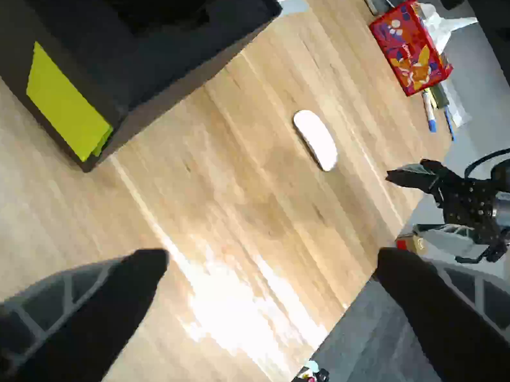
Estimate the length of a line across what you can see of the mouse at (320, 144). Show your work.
Real span ≈ 11.7 cm
Edge pixels: (299, 110), (335, 167)
Span in the image = sqrt((335 - 299)^2 + (167 - 110)^2) = 67 px
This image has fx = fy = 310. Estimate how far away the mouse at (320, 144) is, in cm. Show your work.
Distance from the camera = focal length * real span / span in the image = 310 * 11.7 / 67 = 54.1 cm
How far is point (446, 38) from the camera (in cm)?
79.3
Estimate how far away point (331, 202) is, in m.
0.53
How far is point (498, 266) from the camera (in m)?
1.41
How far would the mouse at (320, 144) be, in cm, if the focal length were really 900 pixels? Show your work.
Distance from the camera = focal length * real span / span in the image = 900 * 11.7 / 67 = 157.2 cm
